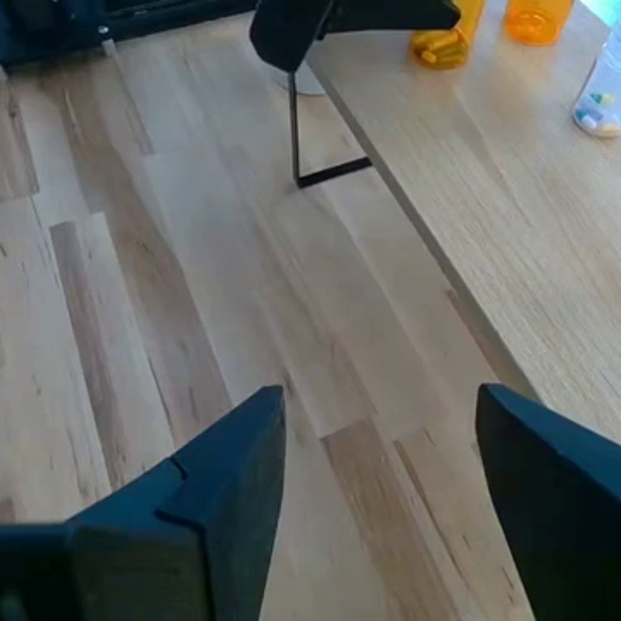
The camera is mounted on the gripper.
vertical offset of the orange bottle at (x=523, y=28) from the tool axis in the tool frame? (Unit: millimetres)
up 100
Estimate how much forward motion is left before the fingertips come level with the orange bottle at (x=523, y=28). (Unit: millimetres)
296
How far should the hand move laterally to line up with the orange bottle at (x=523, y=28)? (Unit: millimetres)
right 108
